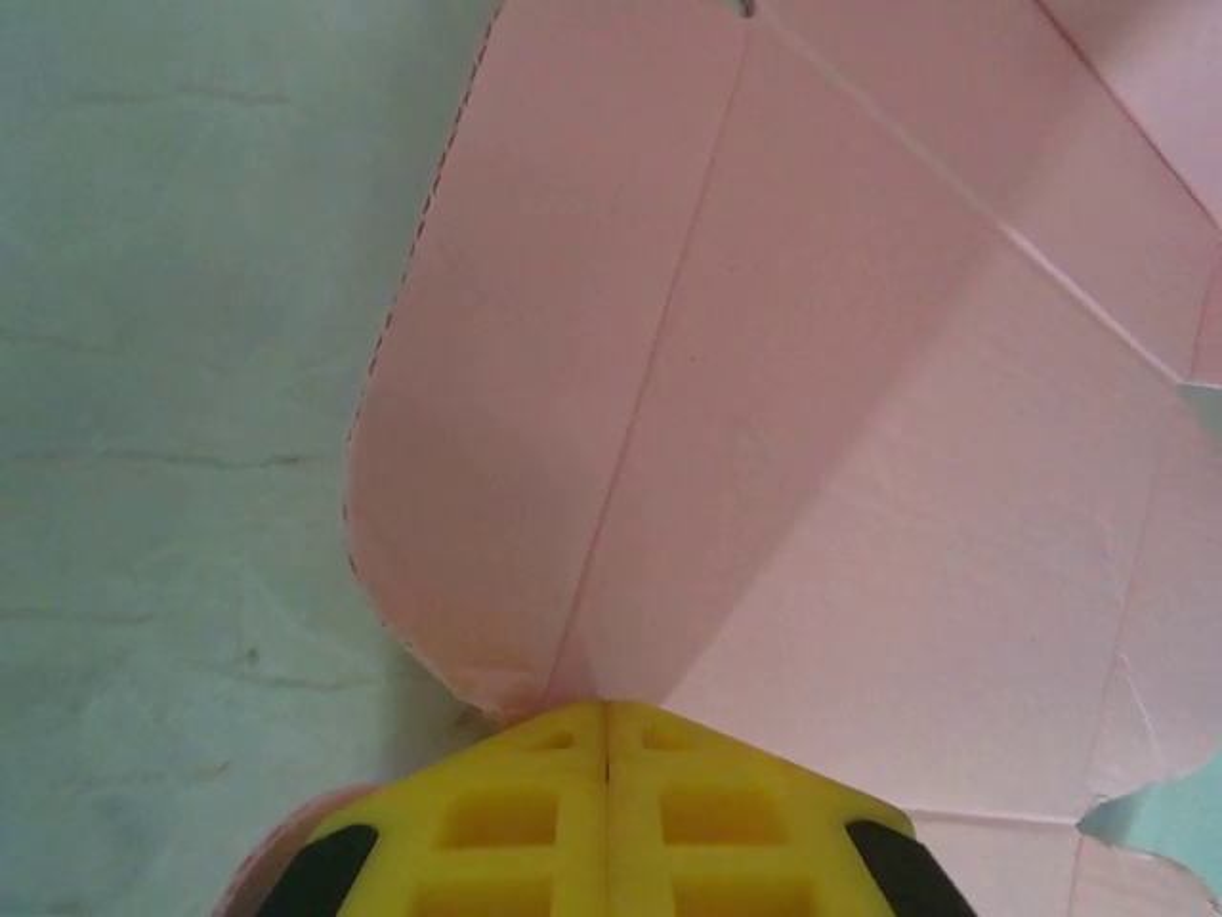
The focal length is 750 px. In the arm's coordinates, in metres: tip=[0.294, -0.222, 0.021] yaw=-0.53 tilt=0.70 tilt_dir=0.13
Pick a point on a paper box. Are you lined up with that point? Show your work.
Paper box: pixel (774, 425)
Where the gripper would land if lowered straight down: (589, 734)
Offset right in the image ≈ 0.028 m
Offset up in the image ≈ 0.039 m
Image right, in the arm's axes = (cos(yaw), sin(yaw)) = (cos(-0.53), sin(-0.53)) = (0.863, -0.506)
Image up, in the arm's axes = (-sin(yaw), cos(yaw)) = (0.506, 0.863)
Move = offset right * image right + offset up * image up = 0.028 * (0.863, -0.506) + 0.039 * (0.506, 0.863) = (0.044, 0.019) m
Goal = tip + move = (0.294, -0.222) + (0.044, 0.019) = (0.338, -0.203) m
Length of the move = sqrt(0.044^2 + 0.019^2) = 0.048 m
Lined up (within 0.02 m)? 0.048 >= 0.02, so no
